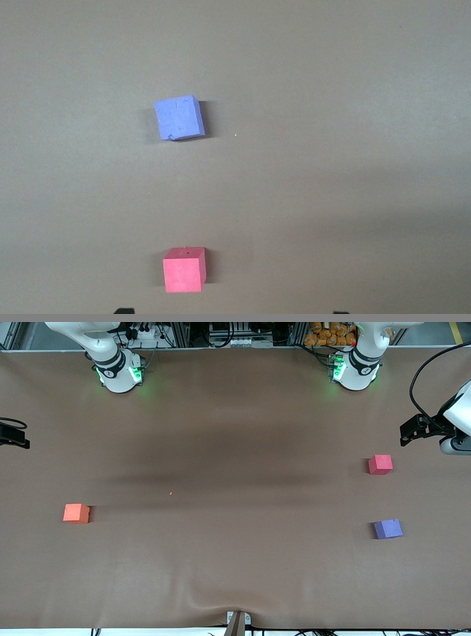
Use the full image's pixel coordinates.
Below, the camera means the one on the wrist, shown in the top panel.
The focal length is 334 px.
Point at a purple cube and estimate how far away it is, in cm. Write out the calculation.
Pixel: (179, 118)
Endpoints: (158, 123), (202, 114)
Span in pixels = sqrt((202 - 158)^2 + (123 - 114)^2) = 45 px
Actual span: about 7.1 cm
Depth = focal length * actual span / span in pixels = 334 * 7.1 / 45 = 52.7 cm
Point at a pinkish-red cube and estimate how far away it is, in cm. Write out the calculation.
Pixel: (184, 270)
Endpoints: (184, 247), (184, 291)
Span in pixels = 291 - 247 = 44 px
Actual span: about 7.8 cm
Depth = focal length * actual span / span in pixels = 334 * 7.8 / 44 = 59.2 cm
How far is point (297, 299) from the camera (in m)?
0.617
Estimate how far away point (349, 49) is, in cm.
54.2
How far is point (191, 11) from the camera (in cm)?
53.2
